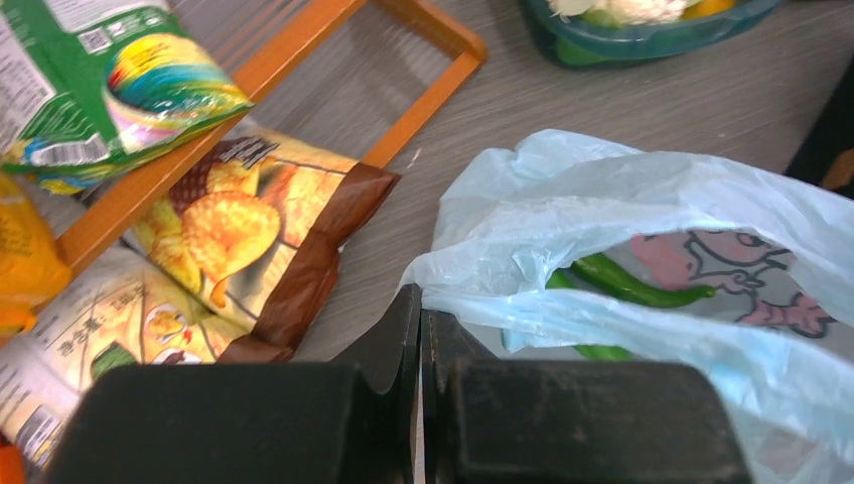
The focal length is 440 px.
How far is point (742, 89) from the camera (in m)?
0.45
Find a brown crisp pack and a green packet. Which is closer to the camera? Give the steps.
Brown crisp pack: at (253, 222), depth ~ 30.8 cm
Green packet: at (117, 90), depth ~ 22.9 cm
Depths: 22.9 < 30.8
Closer to the camera: green packet
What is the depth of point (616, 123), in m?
0.43
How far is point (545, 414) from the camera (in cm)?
3.2
